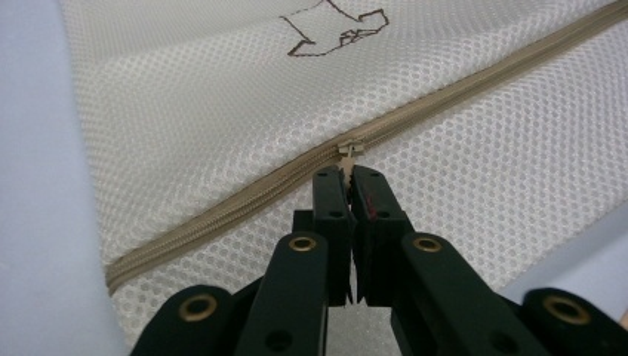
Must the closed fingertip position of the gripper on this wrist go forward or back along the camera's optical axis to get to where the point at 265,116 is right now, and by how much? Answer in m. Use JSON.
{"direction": "forward", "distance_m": 0.027}

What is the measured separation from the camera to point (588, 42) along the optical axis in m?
0.165

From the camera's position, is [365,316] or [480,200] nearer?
[365,316]

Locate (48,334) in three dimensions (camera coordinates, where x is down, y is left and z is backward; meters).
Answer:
(0.055, 0.092, -0.111)

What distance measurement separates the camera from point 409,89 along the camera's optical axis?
5.12 inches

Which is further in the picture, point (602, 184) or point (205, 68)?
point (205, 68)

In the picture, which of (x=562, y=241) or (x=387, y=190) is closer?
(x=387, y=190)

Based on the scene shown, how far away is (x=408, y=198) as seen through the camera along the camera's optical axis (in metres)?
0.118

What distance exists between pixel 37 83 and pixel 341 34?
0.177 meters

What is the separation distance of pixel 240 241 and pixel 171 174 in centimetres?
4.0

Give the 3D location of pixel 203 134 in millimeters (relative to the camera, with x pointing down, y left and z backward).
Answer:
(-19, 49, -144)

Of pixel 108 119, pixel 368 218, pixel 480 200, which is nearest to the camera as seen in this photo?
pixel 368 218

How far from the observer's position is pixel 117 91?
0.172 m

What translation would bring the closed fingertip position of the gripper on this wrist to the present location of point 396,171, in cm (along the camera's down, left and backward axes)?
(-0.9, -2.1, -0.7)

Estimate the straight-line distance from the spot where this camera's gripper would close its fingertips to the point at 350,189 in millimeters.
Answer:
10

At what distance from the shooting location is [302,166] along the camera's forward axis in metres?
0.114

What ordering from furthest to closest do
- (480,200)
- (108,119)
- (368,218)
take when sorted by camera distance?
(108,119), (480,200), (368,218)

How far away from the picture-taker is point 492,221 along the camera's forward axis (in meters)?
0.120

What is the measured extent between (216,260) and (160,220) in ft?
0.072

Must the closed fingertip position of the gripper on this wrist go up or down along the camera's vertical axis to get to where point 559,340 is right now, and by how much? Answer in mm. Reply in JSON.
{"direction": "down", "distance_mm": 19}

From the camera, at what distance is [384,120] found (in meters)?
0.124

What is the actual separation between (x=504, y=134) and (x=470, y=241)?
0.167ft

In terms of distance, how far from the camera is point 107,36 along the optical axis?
20.1 centimetres

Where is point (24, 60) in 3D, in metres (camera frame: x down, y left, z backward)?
(-0.070, 0.171, -0.189)

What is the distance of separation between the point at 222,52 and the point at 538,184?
6.77 inches

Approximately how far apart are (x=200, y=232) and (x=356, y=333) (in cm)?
5.7

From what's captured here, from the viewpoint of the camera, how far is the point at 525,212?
0.123m
